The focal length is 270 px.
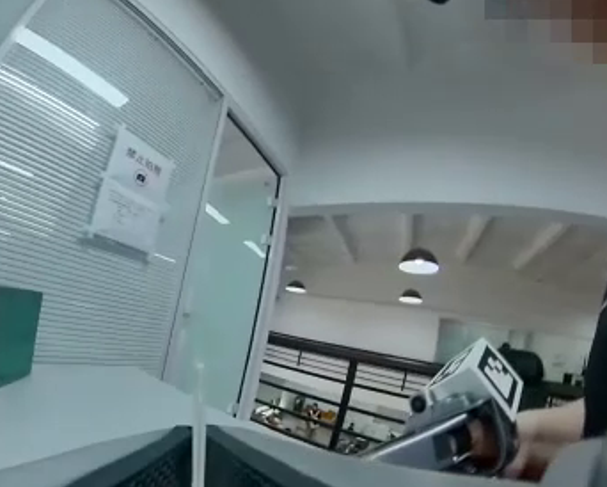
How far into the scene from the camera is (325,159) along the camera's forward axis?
2611 millimetres

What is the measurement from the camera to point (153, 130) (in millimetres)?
1114

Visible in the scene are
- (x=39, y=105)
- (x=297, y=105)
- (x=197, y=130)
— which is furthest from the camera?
(x=297, y=105)

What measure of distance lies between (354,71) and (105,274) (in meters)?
2.876

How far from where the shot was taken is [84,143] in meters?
0.777

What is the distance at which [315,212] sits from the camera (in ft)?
8.441

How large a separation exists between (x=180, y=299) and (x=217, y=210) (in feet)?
2.114

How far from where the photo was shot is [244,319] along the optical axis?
1.939 metres

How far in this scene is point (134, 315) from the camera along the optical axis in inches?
37.70

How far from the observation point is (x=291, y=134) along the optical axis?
263.3 centimetres

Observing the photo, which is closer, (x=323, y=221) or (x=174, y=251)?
(x=174, y=251)

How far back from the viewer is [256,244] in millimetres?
2115

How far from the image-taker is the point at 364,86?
279.8 cm

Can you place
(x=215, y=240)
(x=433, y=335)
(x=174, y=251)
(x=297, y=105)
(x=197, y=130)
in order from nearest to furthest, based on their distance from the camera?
(x=174, y=251)
(x=197, y=130)
(x=215, y=240)
(x=297, y=105)
(x=433, y=335)

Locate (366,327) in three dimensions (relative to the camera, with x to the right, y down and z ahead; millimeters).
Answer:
(1306, 1620, 5403)

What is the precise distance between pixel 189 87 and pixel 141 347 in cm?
143.2

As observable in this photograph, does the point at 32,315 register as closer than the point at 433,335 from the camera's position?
Yes

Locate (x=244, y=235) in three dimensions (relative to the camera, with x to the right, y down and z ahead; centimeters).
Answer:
(-42.1, -6.5, 194.0)

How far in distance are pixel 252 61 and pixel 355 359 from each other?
247.1 cm

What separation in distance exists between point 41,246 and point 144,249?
451 millimetres

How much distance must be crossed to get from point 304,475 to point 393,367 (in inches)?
88.78

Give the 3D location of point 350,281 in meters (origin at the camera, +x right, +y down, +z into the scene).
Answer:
(0.957, 0.747, 5.622)

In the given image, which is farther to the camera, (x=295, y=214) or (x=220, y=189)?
(x=295, y=214)
